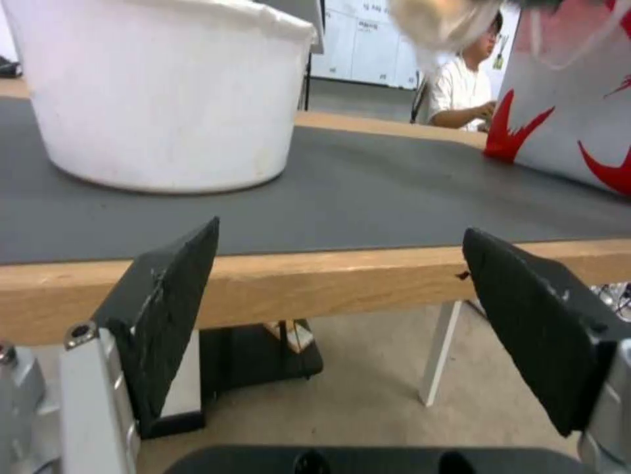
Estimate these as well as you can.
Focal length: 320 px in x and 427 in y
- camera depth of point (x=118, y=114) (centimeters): 19.3
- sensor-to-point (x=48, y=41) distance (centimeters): 18.0
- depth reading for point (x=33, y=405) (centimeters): 7.5
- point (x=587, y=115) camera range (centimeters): 41.9
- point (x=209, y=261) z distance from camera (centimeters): 12.0
